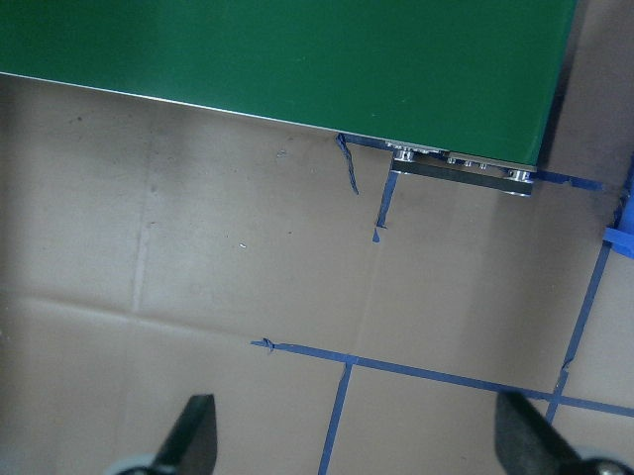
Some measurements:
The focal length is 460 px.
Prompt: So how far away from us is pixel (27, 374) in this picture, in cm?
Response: Roughly 53.1 centimetres from the viewpoint.

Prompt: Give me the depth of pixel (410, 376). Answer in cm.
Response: Roughly 51.9 centimetres.

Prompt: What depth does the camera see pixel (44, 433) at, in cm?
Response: Around 54.5 centimetres.

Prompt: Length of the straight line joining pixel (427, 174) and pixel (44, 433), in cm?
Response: Around 53.2 centimetres, point to point.

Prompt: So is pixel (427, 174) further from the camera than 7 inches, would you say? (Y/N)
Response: Y

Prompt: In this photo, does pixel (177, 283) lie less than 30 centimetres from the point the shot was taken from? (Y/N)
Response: N

